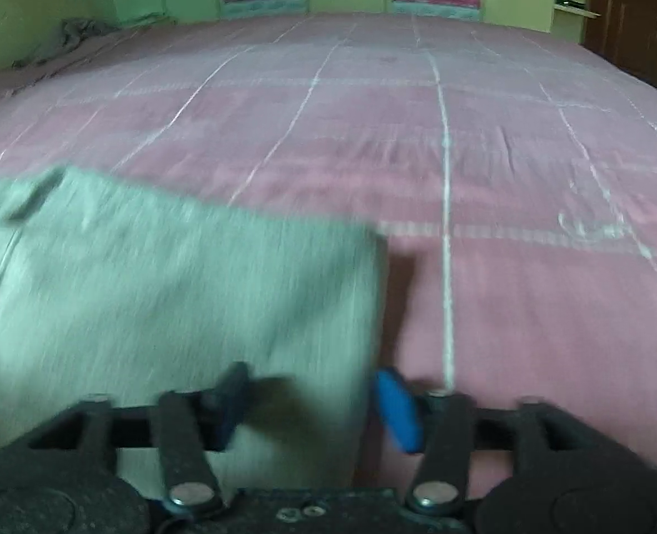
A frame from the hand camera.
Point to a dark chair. can't see any dark chair
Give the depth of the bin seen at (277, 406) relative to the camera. can't see any bin
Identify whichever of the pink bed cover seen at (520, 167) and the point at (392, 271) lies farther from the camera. the pink bed cover seen at (520, 167)
